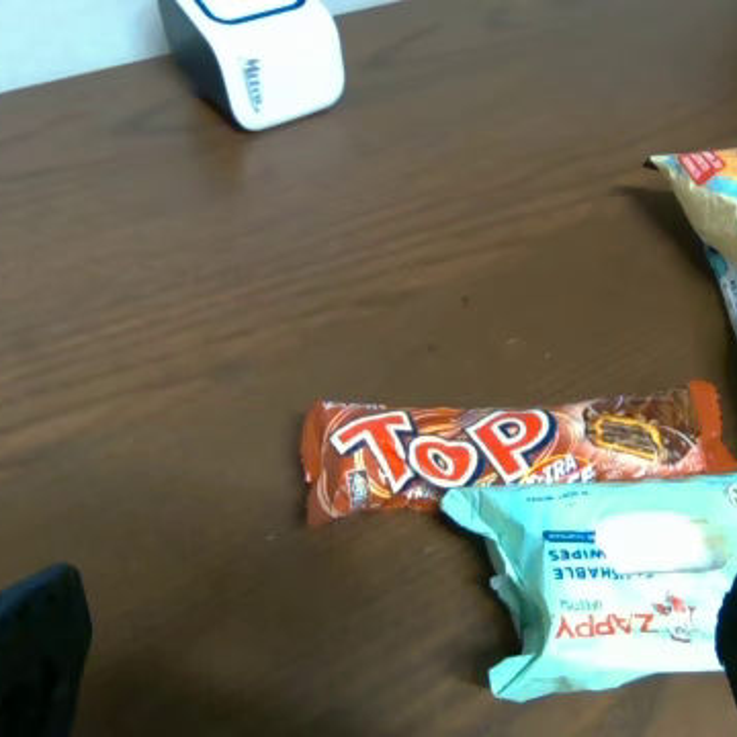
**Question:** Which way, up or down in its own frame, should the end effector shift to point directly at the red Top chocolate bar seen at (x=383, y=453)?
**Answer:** down

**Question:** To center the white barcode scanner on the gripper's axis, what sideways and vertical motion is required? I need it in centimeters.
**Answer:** 8.9 cm to the left, 7.1 cm up

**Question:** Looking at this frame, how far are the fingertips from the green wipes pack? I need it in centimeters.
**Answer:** 13.7 cm

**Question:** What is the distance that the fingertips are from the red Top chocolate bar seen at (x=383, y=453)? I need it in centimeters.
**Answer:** 16.2 cm

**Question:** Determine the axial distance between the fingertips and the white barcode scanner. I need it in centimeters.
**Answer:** 38.7 cm

